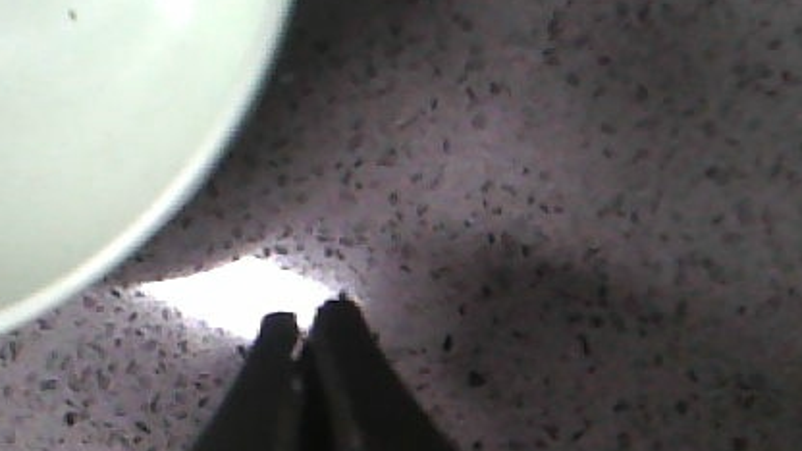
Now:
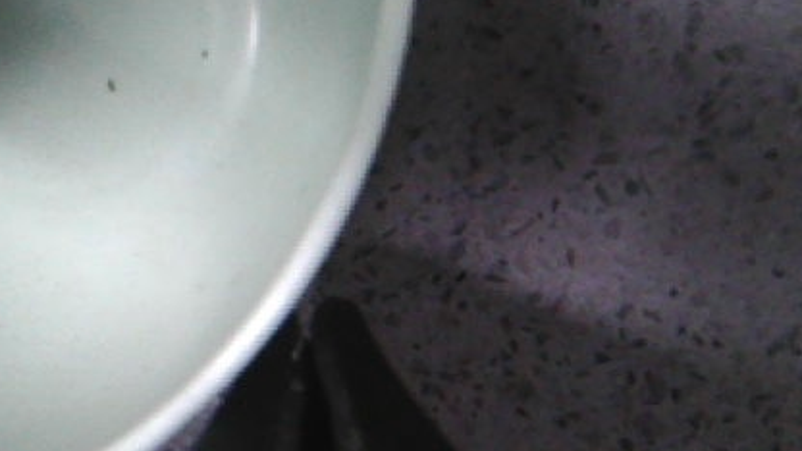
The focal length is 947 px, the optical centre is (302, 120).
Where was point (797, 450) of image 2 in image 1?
[618, 291]
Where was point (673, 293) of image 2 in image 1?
[525, 171]
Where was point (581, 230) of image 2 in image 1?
[454, 123]
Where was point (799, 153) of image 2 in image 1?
[625, 58]
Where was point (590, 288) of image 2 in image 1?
[461, 168]
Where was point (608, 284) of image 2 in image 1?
[475, 165]
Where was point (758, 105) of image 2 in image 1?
[595, 20]
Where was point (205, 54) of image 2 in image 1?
out of view
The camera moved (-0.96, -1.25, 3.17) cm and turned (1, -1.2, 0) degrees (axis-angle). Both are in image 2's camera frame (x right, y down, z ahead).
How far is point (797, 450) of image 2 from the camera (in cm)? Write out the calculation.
Match in image 1: (618, 291)
Lens distortion: small
Corrected for the turn = (618, 291) rotated by (-1, 1.2, 0) degrees = (641, 309)
Parallax in x = 641 − 797 = -156 px
Pixels from centre = 641 − 302 = 339 px
Depth = (focal length × move right − pixels from centre × move ahead) / parallax = (947 × (-0.96) − 339 × 3.17) / (-156) = (-909.12 − 1074.63) / (-156) = -1983.75 / (-156) = 12.7 cm
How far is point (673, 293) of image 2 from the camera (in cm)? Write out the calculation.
Match in image 1: (525, 171)
Lens distortion: small
Corrected for the turn = (525, 171) rotated by (-1, 1.2, 0) degrees = (546, 188)
Parallax in x = 546 − 673 = -127 px
Pixels from centre = 546 − 302 = 244 px
Depth = (focal length × move right − pixels from centre × move ahead) / parallax = (947 × (-0.96) − 244 × 3.17) / (-127) = (-909.12 − 773.48) / (-127) = -1682.6 / (-127) = 13.2 cm
